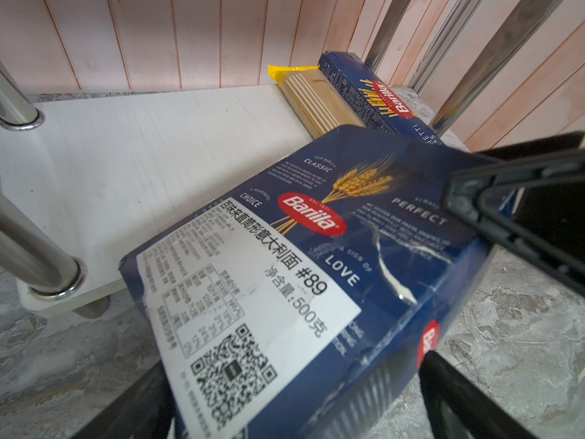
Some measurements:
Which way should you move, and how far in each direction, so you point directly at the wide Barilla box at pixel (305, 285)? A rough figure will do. 0 cm to the right and 2 cm up should do it.
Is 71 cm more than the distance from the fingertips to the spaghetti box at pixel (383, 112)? Yes
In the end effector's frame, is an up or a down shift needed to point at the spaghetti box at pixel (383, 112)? In gripper coordinates, pointing straight at the spaghetti box at pixel (383, 112) requires the gripper to move up.
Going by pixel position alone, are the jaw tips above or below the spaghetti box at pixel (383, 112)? In the frame, the jaw tips are below the spaghetti box at pixel (383, 112).
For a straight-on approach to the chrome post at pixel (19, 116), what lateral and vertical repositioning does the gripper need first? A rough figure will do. Shift 24 cm to the left and 7 cm up.
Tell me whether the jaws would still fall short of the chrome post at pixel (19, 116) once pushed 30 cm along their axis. No
